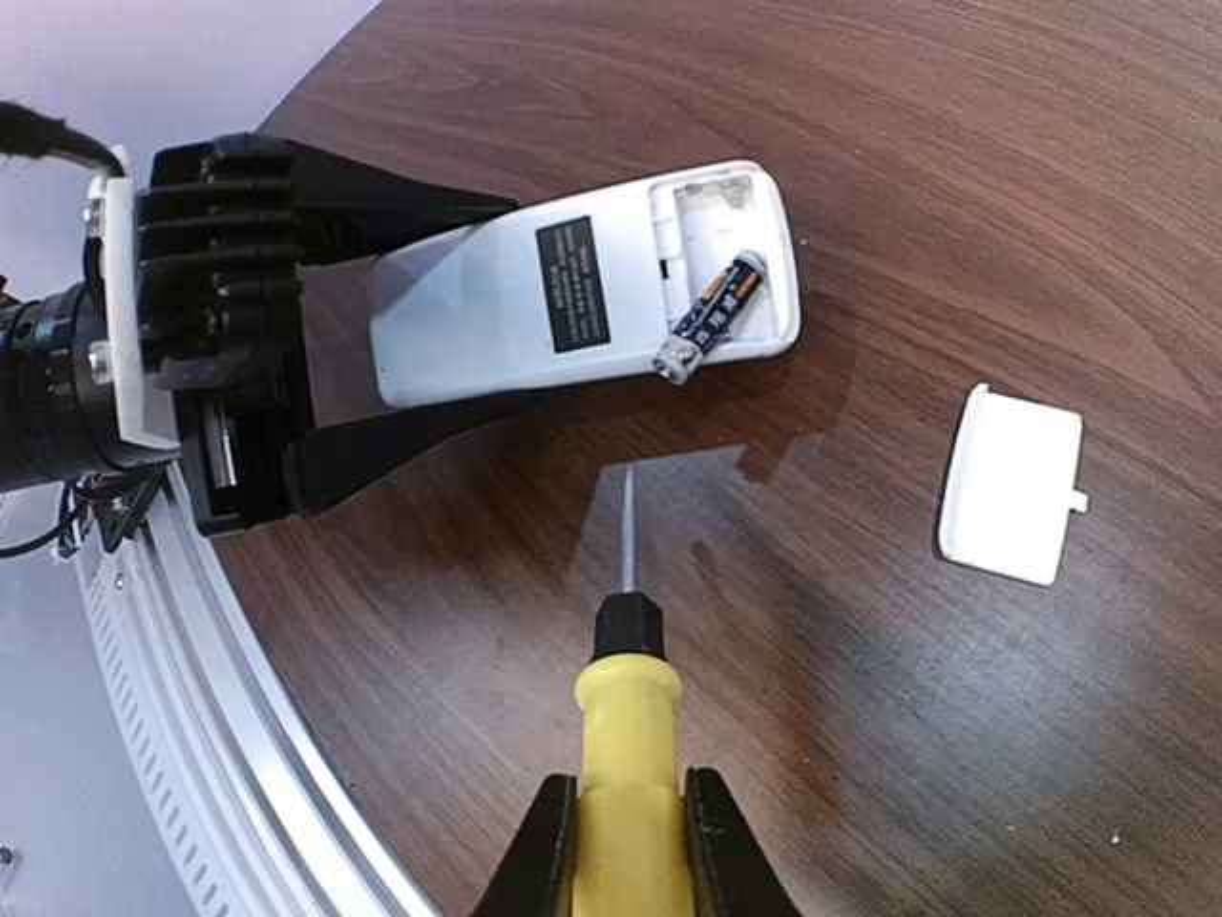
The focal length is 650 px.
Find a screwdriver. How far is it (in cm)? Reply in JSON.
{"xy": [631, 874], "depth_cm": 6.7}
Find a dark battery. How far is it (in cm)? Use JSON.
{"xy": [711, 316], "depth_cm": 16.4}
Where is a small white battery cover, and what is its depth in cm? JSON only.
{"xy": [1012, 495], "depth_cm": 14.9}
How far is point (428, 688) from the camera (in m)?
0.20
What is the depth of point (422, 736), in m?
0.20
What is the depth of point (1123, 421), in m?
0.14
